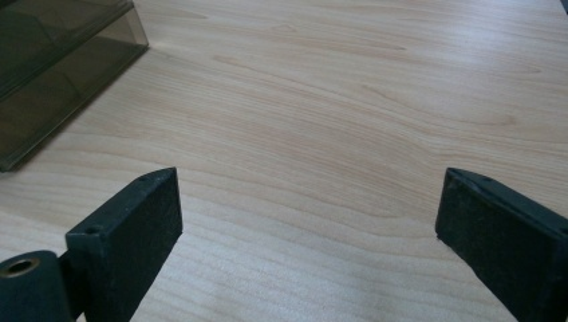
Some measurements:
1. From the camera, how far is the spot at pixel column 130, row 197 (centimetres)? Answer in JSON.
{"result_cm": 7.3}
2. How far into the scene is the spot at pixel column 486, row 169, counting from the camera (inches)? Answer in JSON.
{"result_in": 6.4}
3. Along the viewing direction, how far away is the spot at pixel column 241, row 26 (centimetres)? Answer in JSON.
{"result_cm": 25.5}
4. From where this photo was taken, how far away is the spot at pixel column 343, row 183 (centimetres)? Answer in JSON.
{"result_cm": 15.9}
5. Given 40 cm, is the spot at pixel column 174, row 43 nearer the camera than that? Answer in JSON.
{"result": true}
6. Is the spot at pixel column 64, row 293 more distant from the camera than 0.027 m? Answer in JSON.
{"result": true}
